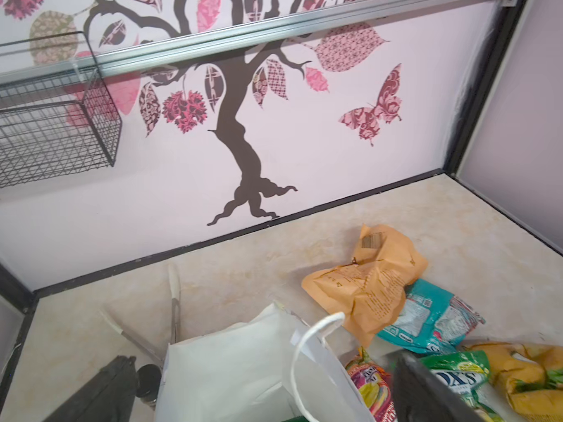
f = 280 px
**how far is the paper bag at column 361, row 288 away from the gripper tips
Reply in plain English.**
It measures 44.8 centimetres.

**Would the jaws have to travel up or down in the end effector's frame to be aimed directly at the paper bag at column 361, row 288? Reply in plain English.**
You'd move down.

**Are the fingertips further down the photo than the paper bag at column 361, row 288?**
Yes.

